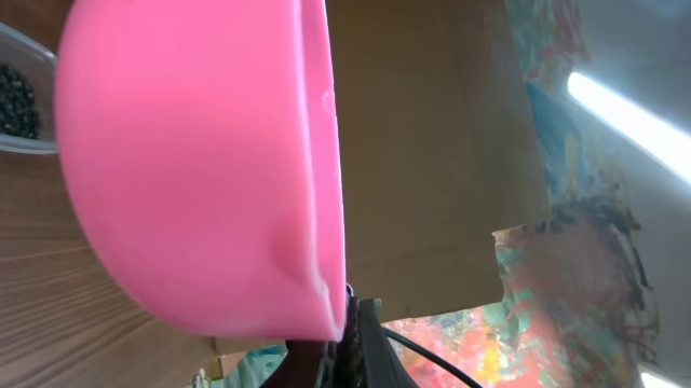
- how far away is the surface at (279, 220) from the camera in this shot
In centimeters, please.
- 6.0 centimeters
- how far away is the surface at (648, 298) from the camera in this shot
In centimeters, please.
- 208.7 centimeters
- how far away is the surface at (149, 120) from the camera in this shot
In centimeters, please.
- 5.7 centimeters
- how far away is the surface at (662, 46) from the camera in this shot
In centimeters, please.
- 186.4 centimeters
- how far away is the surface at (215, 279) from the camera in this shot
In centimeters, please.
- 6.5 centimeters
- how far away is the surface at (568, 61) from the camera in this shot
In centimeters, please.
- 221.3 centimeters
